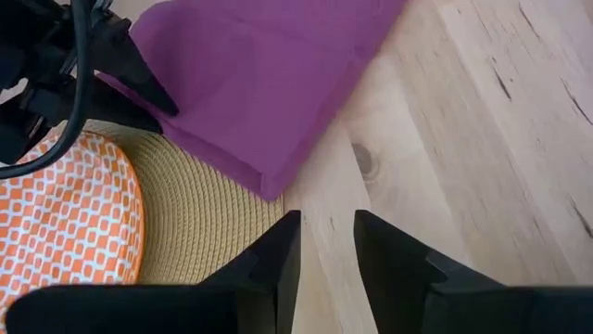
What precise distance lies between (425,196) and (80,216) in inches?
11.82

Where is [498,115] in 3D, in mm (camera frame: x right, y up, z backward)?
(124, 33, -184)

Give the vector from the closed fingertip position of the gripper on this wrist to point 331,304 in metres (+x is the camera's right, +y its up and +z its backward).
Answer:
(0.011, -0.069, -0.083)

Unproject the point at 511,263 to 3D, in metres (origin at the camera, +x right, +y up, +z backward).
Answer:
(0.119, -0.053, -0.165)

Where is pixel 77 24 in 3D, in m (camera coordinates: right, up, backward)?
(-0.135, 0.088, -0.182)

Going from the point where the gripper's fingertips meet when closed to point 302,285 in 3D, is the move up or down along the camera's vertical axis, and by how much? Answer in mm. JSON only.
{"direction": "down", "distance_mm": 60}

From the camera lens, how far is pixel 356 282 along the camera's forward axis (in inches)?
7.50

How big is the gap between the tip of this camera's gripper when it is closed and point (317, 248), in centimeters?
10.1

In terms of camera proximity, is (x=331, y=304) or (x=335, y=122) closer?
(x=331, y=304)

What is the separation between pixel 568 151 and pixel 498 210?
0.162ft

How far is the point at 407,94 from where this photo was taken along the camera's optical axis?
206 millimetres

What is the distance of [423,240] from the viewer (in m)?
0.183

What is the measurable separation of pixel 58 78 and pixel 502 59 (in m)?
0.301

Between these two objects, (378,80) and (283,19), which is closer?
(378,80)

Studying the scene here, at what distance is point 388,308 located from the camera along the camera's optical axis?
0.075 metres

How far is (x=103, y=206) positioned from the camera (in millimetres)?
272

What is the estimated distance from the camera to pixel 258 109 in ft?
0.765

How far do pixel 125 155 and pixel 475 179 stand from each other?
0.270 metres

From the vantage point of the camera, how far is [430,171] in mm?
190

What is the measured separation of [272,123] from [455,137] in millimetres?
125

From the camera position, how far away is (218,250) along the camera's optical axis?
22.5cm

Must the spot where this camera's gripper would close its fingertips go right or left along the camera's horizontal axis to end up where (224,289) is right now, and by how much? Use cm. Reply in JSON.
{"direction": "left", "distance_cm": 1.9}

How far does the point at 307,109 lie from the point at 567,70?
6.28 inches

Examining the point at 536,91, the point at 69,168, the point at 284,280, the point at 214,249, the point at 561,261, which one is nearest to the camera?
the point at 284,280

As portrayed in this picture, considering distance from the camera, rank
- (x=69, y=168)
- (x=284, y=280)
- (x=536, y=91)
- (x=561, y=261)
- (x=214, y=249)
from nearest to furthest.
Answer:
(x=284, y=280), (x=561, y=261), (x=536, y=91), (x=214, y=249), (x=69, y=168)

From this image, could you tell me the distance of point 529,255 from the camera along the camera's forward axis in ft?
0.535

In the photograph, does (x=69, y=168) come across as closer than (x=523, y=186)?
No
